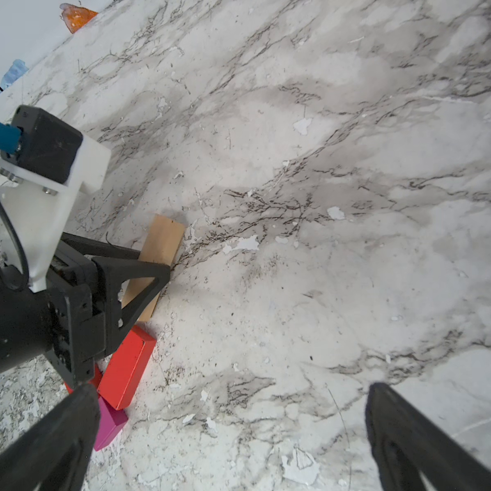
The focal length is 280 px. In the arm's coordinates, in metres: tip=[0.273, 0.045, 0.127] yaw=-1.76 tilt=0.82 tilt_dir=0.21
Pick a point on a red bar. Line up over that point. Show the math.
Red bar: at (127, 366)
Where the gripper would land: (289, 362)
Error right in the image: about -0.138 m
Error up in the image: about -0.008 m
Image right, in the arm's axes = (cos(yaw), sin(yaw)) = (cos(-1.76), sin(-1.76)) = (-0.188, -0.982)
Image up, in the arm's axes = (-sin(yaw), cos(yaw)) = (0.982, -0.188)
Move = error right * image right + error up * image up = -0.138 * (-0.188, -0.982) + (-0.008) * (0.982, -0.188) = (0.018, 0.137) m
Target = tip + move = (0.273, 0.045) + (0.018, 0.137) = (0.291, 0.182) m
Length of the move = sqrt(0.018^2 + 0.137^2) = 0.138 m
Lined up already (within 0.02 m)? 0.138 >= 0.02, so no
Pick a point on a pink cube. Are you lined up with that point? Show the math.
Pink cube: at (110, 422)
Where the gripper would land: (289, 362)
Error right in the image: about -0.152 m
Error up in the image: about -0.050 m
Image right, in the arm's axes = (cos(yaw), sin(yaw)) = (cos(-1.76), sin(-1.76)) = (-0.188, -0.982)
Image up, in the arm's axes = (-sin(yaw), cos(yaw)) = (0.982, -0.188)
Move = error right * image right + error up * image up = -0.152 * (-0.188, -0.982) + (-0.050) * (0.982, -0.188) = (-0.021, 0.159) m
Target = tip + move = (0.273, 0.045) + (-0.021, 0.159) = (0.252, 0.204) m
Length of the move = sqrt((-0.021)^2 + 0.159^2) = 0.160 m
Lined up (within 0.02 m)? 0.160 >= 0.02, so no
